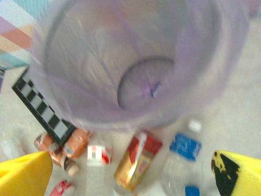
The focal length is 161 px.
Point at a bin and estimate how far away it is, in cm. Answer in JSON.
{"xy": [81, 61], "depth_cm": 34.0}
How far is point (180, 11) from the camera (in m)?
0.255
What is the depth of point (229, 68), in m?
0.169
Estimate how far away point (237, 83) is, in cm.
40.7
